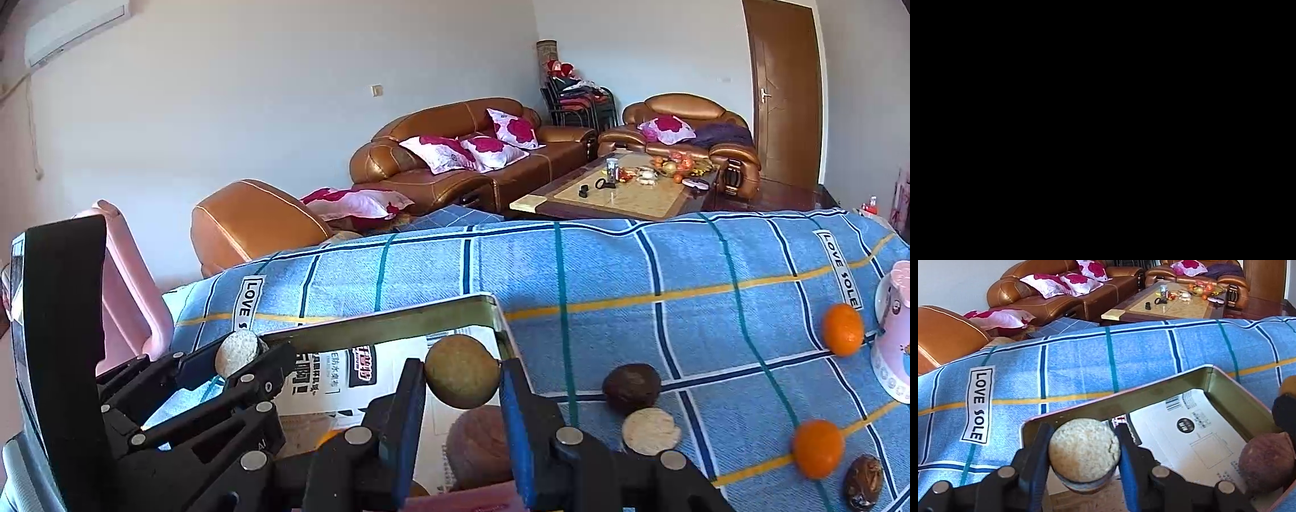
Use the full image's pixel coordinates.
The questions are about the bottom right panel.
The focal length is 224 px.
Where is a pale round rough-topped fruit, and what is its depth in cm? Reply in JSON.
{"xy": [1084, 451], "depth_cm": 9.8}
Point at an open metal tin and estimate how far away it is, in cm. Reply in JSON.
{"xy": [1228, 396], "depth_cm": 19.1}
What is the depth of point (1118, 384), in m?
0.24
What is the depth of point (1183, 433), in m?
0.19
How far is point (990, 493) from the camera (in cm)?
6.4
